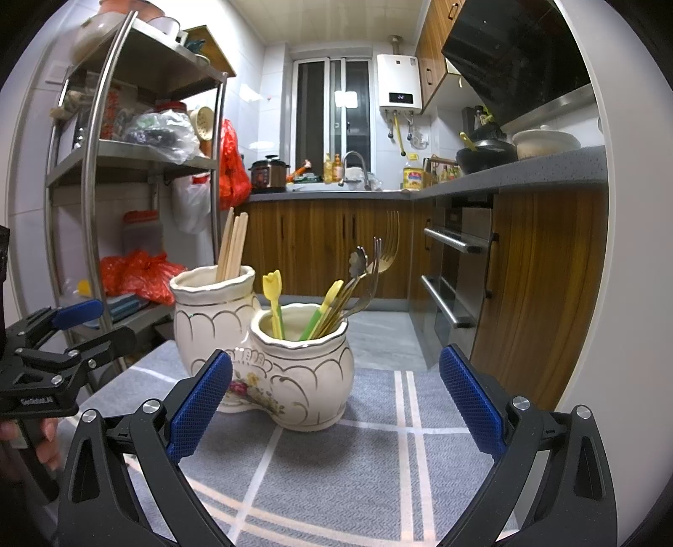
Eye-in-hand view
1. How far is the oven seen at (458, 274) from where the picture was taken?
1: 30 inches
2: 14 inches
1: 30 inches
2. Point (276, 497) and point (221, 272): which one is nearer to the camera?
1: point (276, 497)
2: point (221, 272)
1: point (276, 497)
3. Roughly how far is the oven seen at (458, 274) from point (276, 497) in the actual scene?
1: 8 inches
2: 16 inches
3: 30 inches
3: 30 inches
4. Determine whether point (305, 185) or point (214, 165) is closer to the camera.
1: point (305, 185)
2: point (214, 165)
2: point (214, 165)
5. Depth of point (438, 251) minus depth of point (147, 310)?
1: 18 inches
2: 31 inches
1: 18 inches
6. Work out how far point (364, 351) is from the camera's viewpoint.
1: 24 inches
2: 103 inches
3: 50 inches
3: 50 inches
7. What is the true 3D distance from point (147, 310) to point (364, 351)?
1: 40 inches
2: 84 inches
1: 40 inches
